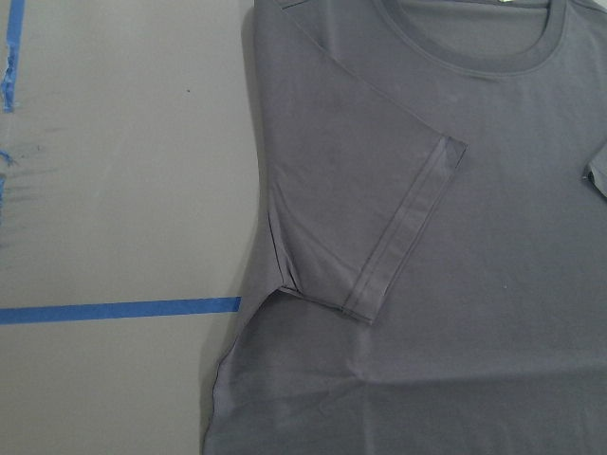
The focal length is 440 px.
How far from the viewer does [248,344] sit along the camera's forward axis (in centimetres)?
29.8

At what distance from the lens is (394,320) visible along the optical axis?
0.319m

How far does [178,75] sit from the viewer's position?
0.345m

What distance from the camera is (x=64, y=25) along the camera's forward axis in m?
0.340

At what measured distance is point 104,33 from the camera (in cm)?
34.4

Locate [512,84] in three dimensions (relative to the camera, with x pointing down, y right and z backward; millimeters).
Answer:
(-131, 188, -396)

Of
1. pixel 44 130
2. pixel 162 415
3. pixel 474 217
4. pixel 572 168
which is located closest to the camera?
pixel 162 415

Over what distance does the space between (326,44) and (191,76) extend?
0.118 m

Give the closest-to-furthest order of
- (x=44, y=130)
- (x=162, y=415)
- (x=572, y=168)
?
(x=162, y=415) < (x=44, y=130) < (x=572, y=168)

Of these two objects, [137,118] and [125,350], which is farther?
[137,118]

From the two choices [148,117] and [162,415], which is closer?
[162,415]

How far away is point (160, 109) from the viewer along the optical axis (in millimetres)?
335

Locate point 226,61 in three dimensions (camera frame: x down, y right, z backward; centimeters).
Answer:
(-13.6, -6.3, -35.5)

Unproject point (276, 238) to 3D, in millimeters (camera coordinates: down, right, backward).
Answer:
(6, -20, -323)

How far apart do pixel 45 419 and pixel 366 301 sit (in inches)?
8.62

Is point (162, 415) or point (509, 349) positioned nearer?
point (162, 415)

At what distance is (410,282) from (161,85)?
0.242 metres

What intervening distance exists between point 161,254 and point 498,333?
0.829ft

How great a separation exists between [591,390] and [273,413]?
0.239 meters

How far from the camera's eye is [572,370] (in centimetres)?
33.2

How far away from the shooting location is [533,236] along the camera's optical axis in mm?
358

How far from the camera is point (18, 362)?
0.899 feet

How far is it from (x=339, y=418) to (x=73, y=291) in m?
0.195
